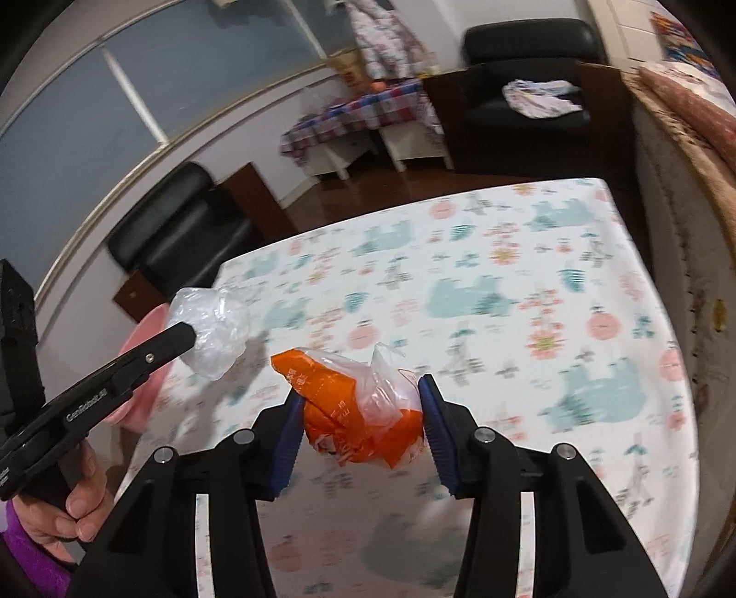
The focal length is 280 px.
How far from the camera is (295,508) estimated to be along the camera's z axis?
14.3cm

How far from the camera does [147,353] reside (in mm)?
128

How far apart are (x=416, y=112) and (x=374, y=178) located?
622mm

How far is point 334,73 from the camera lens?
1888mm

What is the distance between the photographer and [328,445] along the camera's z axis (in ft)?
0.313

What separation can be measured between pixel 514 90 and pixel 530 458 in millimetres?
1389

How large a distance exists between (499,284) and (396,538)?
0.584 feet

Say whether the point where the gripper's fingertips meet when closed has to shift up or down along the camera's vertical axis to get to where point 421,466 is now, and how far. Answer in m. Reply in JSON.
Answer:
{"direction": "down", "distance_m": 0.047}

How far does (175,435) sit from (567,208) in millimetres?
449

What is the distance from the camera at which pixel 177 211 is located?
133.9 centimetres

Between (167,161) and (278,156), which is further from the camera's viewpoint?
(278,156)

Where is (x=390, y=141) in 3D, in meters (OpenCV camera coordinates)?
(0.148, -1.005, 1.452)

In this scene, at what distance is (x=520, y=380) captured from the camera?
0.460ft

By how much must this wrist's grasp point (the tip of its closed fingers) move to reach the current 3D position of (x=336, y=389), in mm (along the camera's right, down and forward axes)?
(-11, -9, -32)

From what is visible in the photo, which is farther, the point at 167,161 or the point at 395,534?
the point at 167,161

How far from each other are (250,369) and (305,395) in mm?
177

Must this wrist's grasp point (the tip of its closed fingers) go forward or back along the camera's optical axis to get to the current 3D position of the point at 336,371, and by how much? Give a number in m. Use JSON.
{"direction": "back", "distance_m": 0.025}

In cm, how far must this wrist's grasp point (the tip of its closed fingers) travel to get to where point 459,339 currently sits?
7.9

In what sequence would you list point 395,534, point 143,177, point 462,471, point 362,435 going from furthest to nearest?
1. point 143,177
2. point 395,534
3. point 362,435
4. point 462,471

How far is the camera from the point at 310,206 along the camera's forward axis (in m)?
1.874

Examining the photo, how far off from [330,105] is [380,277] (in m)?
1.943

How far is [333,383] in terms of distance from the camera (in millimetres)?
98

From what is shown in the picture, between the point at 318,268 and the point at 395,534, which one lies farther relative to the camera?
the point at 318,268

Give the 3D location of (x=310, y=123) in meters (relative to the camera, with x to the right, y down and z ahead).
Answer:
(-0.380, -1.292, 1.601)

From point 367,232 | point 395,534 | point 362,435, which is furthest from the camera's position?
point 367,232

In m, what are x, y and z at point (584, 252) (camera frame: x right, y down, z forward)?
(0.167, -0.045, 0.165)

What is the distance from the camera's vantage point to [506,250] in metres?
0.204
